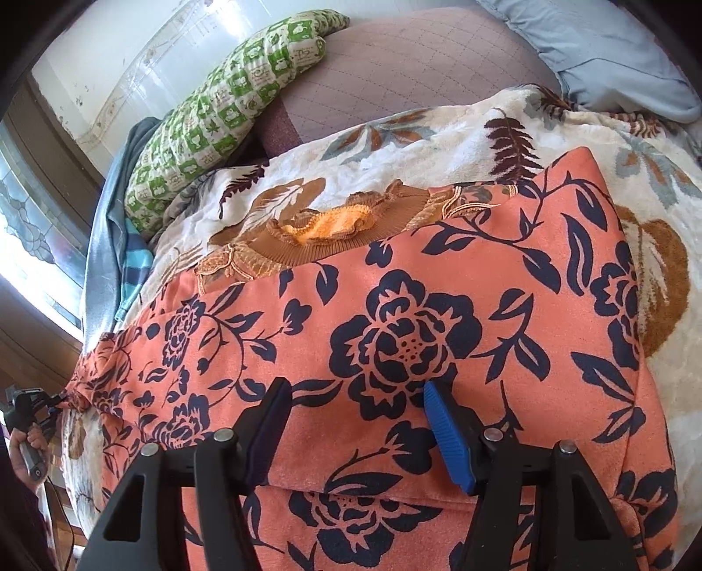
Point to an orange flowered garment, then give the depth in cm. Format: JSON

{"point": [439, 316], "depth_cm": 12.8}

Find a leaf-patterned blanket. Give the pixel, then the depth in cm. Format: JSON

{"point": [439, 128], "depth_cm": 26.2}

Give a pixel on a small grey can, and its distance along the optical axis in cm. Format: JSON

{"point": null, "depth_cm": null}

